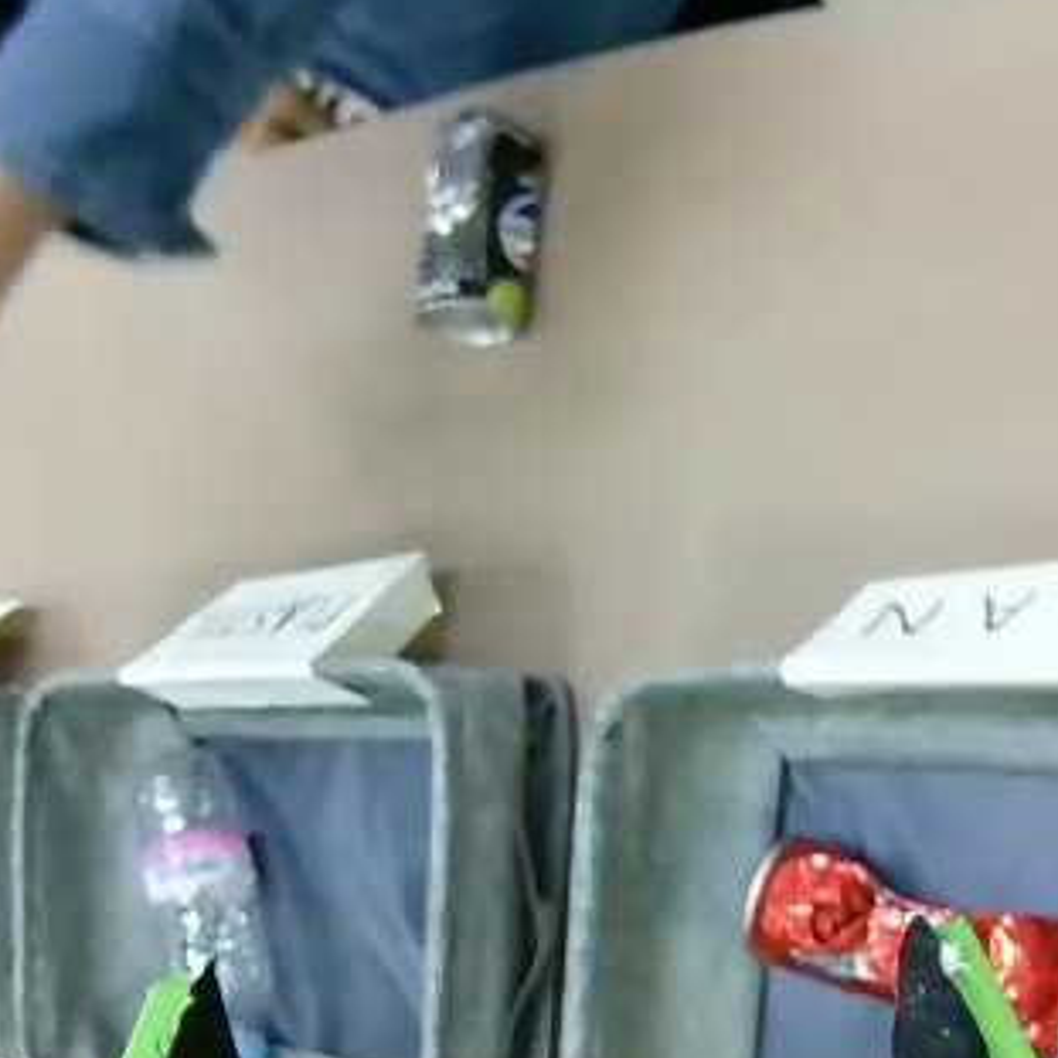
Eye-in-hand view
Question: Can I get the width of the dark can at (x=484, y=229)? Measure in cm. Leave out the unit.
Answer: 6.0

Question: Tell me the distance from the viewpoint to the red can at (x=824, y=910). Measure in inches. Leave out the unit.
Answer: 16.8

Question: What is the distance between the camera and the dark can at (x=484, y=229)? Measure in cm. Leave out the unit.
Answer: 57.7

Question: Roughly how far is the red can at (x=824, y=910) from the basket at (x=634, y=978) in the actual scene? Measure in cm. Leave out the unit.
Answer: 7.9

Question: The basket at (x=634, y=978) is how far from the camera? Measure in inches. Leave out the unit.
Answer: 18.1

